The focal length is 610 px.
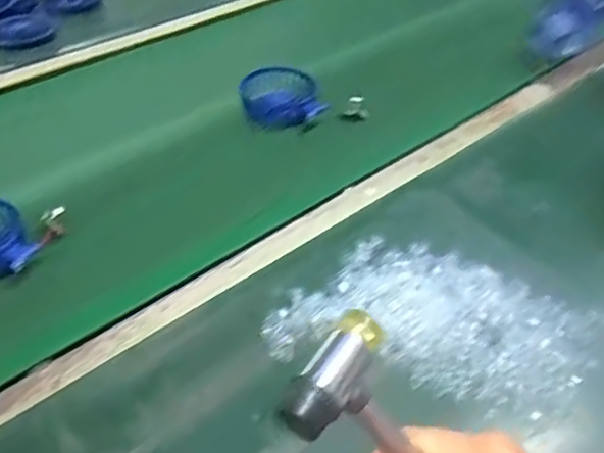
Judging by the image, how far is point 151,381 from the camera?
427 millimetres

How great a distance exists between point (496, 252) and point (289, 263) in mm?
190

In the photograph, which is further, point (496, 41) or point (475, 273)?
point (496, 41)

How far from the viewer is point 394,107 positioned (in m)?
0.791

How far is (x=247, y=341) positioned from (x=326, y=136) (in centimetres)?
41.3

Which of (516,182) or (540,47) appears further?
(540,47)

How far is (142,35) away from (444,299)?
0.648 m

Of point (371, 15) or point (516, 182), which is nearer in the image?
point (516, 182)

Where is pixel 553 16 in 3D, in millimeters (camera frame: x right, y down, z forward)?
(323, -269, 777)

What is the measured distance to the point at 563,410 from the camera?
1.389 feet

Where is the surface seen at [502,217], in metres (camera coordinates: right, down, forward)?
(0.192, -0.008, 0.580)

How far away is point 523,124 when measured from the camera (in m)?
0.676

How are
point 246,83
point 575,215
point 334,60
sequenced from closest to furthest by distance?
point 575,215
point 246,83
point 334,60

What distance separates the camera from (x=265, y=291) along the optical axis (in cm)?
49.3

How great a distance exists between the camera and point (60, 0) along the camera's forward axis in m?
0.886

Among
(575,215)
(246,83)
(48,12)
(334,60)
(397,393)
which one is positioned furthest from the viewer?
(334,60)

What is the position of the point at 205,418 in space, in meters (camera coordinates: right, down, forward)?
(-0.065, 0.130, 0.409)

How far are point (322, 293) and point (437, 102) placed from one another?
15.48 inches

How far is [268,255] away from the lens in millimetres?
523

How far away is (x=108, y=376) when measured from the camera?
1.406 ft

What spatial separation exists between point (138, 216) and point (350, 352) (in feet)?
1.958

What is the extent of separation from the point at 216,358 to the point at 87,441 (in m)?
0.101

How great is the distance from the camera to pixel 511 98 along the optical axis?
744mm
